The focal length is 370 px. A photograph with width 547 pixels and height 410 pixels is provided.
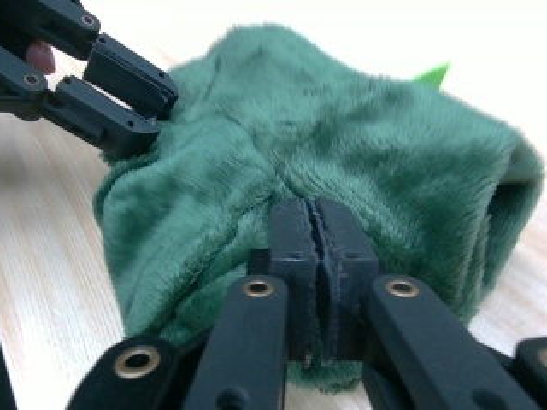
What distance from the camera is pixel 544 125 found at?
179mm

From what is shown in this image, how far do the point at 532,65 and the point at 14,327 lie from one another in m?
0.29

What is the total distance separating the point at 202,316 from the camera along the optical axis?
96mm

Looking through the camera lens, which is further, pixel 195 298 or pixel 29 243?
pixel 29 243

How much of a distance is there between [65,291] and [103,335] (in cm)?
3.3

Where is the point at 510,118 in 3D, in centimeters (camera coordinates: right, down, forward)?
(11.8, -4.3, 18.4)

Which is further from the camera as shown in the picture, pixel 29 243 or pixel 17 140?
pixel 17 140

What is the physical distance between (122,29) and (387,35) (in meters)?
0.21

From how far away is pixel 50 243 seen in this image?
0.19 metres

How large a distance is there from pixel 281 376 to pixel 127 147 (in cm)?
13.1

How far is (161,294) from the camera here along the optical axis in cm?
9.7

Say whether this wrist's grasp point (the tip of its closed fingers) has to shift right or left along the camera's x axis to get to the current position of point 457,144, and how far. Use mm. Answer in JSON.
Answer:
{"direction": "right", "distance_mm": 46}

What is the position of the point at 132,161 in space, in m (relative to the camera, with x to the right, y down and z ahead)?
(-0.061, -0.019, 0.159)

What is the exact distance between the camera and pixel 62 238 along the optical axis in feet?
0.63

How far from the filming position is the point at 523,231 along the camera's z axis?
0.15m

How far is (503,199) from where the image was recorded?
124 mm

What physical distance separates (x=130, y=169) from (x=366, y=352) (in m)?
0.12

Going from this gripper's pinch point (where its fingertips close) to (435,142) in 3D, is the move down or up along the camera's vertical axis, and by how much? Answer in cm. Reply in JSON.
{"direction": "up", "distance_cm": 2.6}

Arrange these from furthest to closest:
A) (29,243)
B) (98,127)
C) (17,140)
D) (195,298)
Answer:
(17,140) → (29,243) → (98,127) → (195,298)

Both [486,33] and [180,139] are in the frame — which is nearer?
[180,139]

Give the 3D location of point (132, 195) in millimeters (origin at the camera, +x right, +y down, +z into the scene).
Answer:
(-53, -4, 140)

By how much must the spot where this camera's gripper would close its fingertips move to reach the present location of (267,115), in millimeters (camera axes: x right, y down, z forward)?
(-11, -41, 31)

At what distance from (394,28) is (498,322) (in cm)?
19.2

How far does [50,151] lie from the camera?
23.4 cm

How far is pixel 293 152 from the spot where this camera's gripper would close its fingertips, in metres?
0.04

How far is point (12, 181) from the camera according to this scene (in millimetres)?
224

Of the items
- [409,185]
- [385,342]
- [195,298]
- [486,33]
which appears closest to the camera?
[385,342]
